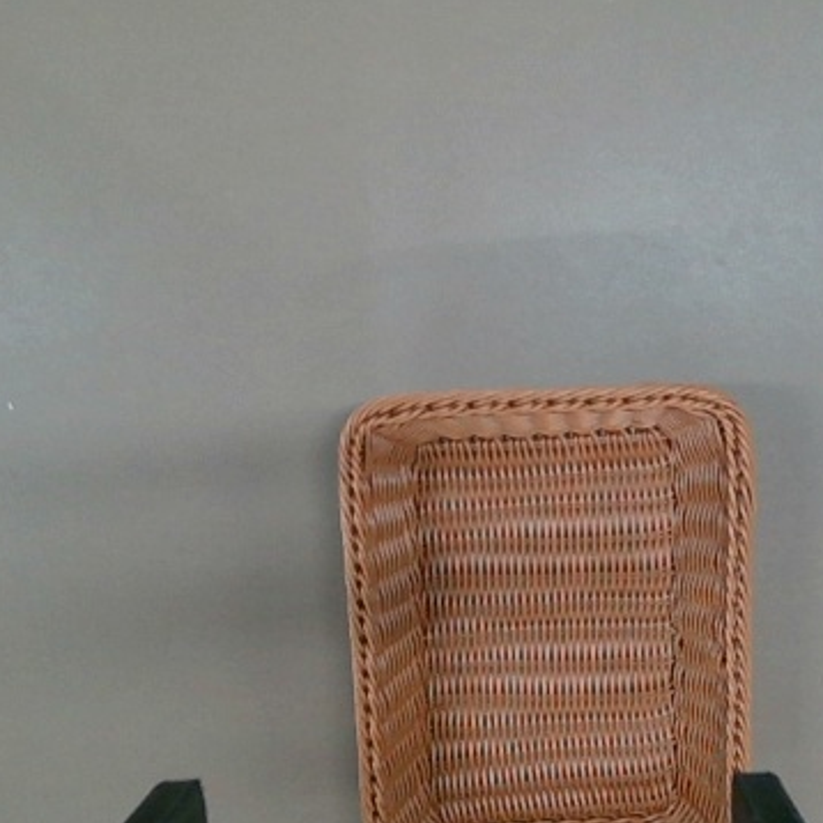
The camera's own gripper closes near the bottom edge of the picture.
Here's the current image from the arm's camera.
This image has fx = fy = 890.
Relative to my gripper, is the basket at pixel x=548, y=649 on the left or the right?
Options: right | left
right
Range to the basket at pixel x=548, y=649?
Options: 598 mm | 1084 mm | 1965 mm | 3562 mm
598 mm
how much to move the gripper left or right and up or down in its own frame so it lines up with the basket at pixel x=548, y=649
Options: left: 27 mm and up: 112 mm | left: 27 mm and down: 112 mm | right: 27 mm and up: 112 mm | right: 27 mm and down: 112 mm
right: 27 mm and down: 112 mm
